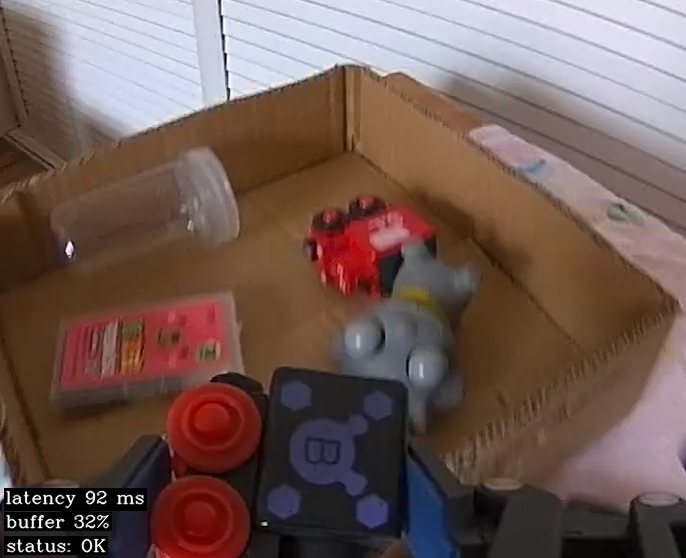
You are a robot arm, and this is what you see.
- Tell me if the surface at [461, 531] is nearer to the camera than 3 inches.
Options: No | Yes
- No
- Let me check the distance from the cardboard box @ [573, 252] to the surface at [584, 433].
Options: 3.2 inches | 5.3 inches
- 3.2 inches
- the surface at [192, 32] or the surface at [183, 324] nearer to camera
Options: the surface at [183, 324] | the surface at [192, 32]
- the surface at [183, 324]
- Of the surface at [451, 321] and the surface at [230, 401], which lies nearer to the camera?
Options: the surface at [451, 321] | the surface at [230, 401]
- the surface at [230, 401]
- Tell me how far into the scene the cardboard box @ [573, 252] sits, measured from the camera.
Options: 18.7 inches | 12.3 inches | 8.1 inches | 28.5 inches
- 12.3 inches
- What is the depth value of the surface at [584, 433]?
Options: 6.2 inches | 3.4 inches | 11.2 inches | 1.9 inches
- 11.2 inches
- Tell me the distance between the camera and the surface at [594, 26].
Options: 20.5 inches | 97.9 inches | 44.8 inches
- 20.5 inches
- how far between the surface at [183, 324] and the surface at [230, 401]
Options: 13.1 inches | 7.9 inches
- 7.9 inches
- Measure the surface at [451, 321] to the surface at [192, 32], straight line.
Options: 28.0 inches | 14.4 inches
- 28.0 inches
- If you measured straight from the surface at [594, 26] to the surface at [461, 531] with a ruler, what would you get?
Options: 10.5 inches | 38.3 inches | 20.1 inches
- 20.1 inches
